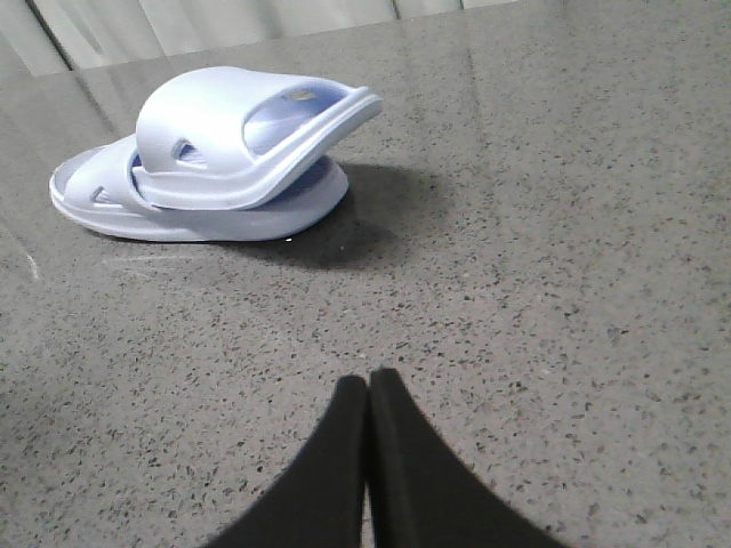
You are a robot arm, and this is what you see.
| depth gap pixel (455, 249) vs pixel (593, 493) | 0.11 m |
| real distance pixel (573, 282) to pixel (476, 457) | 0.09 m |
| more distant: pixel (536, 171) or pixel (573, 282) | Pixel (536, 171) |
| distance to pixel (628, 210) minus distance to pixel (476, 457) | 0.07 m |
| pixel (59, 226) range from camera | 0.46 m |
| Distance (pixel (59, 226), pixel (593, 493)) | 0.44 m |
